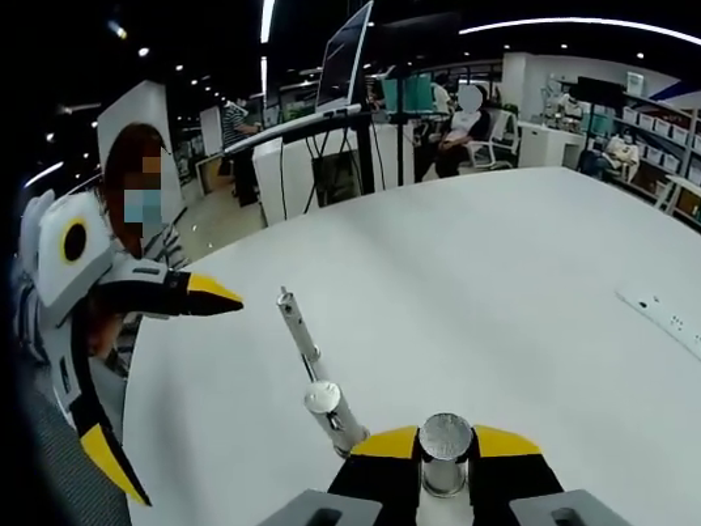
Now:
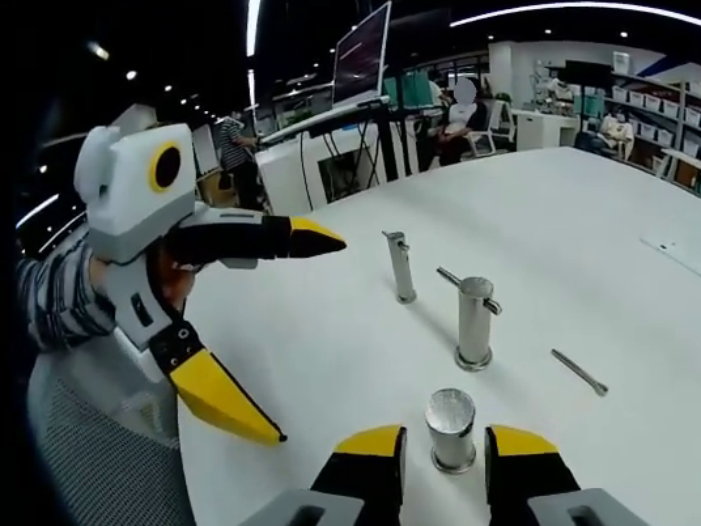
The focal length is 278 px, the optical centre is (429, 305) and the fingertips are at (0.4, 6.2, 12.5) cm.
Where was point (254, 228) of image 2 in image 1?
[157, 287]
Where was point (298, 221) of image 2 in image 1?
[199, 278]
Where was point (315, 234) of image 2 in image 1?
[210, 295]
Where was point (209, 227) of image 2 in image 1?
[122, 283]
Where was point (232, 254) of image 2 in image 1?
[142, 309]
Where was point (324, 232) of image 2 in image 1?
[219, 292]
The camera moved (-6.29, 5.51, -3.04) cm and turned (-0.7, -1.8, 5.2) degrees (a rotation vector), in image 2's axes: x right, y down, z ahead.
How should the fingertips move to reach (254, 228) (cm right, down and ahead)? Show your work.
In image 1: (157, 287)
Lens distortion: too large to triangulate
Estimated depth: about 16.1 cm
Right of the camera: about -12.3 cm
Down from the camera: about -5.4 cm
From the fingertips = (right, down, depth) - fingertips = (-12.3, -5.4, 16.1) - (0.4, 6.2, 12.5) = (-12.7, -11.6, 3.6) cm
Between the fingers? no
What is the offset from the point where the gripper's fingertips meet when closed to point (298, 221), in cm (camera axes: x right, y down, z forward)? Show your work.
In image 1: (199, 278)
Lens distortion: too large to triangulate
Estimated depth: about 18.6 cm
Right of the camera: about -9.9 cm
Down from the camera: about -6.3 cm
From the fingertips = (right, down, depth) - fingertips = (-9.9, -6.3, 18.6) - (0.4, 6.2, 12.5) = (-10.3, -12.5, 6.1) cm
Between the fingers? no
